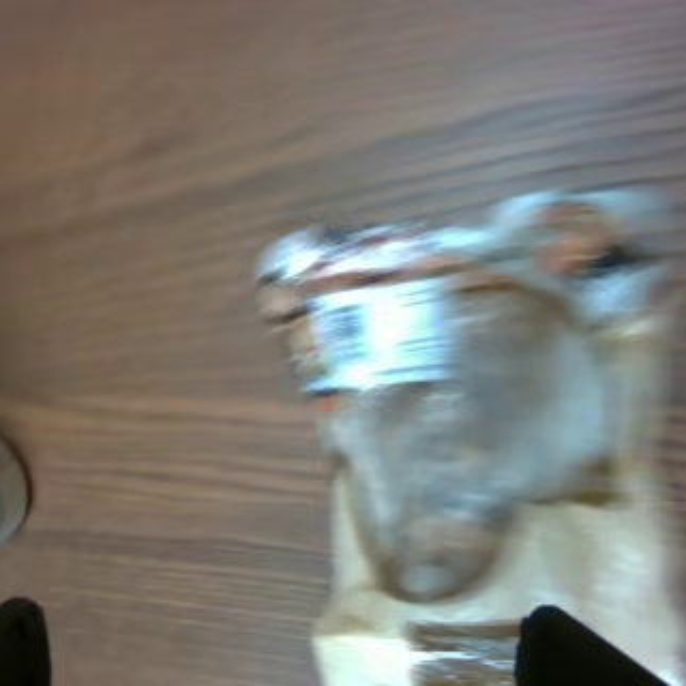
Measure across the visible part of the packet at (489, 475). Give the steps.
True size ≈ 17.9 cm
Edge pixels: (458, 230), (513, 657)
Size in pixels = √((513 - 458)² + (657 - 230)²) = 431 px
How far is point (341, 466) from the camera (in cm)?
30.7
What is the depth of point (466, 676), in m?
0.302
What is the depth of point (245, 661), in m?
0.347
